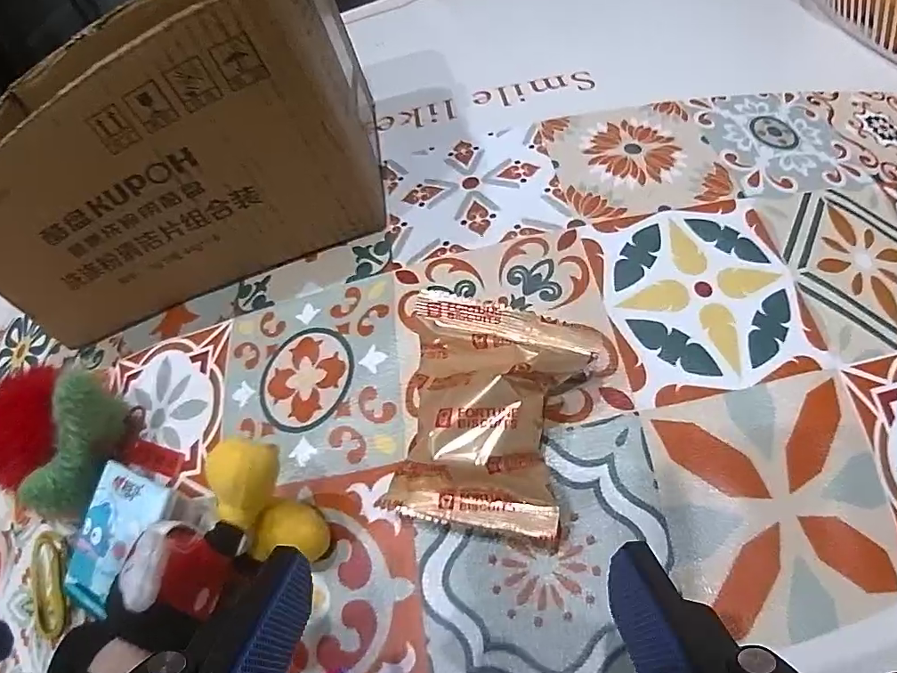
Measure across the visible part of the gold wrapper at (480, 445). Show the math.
True size ≈ 7.8 cm
Edge pixels: (464, 525), (508, 308)
Size in pixels = √((508 - 464)² + (525 - 308)²) = 221 px
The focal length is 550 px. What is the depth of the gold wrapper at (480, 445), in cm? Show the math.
Distance = focal length × true size / size in pixels = 550 × 7.8 / 221 = 19.4 cm
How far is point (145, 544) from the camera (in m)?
0.143
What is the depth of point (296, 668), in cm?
18.8
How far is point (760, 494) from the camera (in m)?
0.176
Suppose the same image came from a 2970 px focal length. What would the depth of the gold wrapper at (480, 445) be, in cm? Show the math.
Distance = focal length × true size / size in pixels = 2970 × 7.8 / 221 = 104.8 cm
